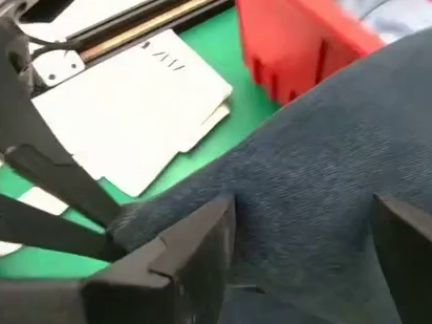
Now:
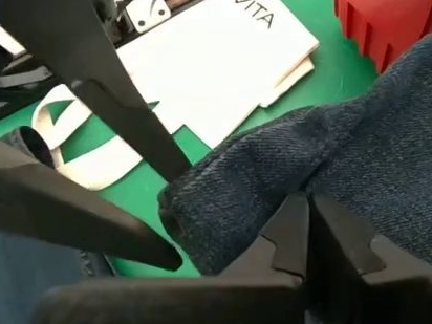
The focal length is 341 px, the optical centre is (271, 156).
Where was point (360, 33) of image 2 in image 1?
[267, 81]
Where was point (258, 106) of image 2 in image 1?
[178, 153]
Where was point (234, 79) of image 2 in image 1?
[153, 127]
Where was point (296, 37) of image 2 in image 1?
[210, 84]
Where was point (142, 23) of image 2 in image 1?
[52, 77]
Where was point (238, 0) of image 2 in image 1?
[152, 53]
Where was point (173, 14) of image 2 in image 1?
[87, 66]
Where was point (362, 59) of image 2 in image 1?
[272, 103]
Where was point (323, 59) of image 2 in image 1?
[238, 103]
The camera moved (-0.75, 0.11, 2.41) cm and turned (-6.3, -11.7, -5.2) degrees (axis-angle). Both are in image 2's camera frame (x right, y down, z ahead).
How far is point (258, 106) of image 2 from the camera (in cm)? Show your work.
Same point in image 1: (178, 153)
Lens distortion: small
Corrected for the turn = (178, 153) rotated by (6.3, 11.7, 5.2) degrees = (252, 111)
Parallax in x = 252 - 258 = -6 px, too small to triangulate
Estimated depth: about 37.7 cm
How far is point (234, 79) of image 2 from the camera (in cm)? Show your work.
Same point in image 1: (153, 127)
Lens distortion: small
Corrected for the turn = (153, 127) rotated by (6.3, 11.7, 5.2) degrees = (230, 84)
Parallax in y = 84 - 79 = 5 px, too small to triangulate
Estimated depth: about 39.4 cm
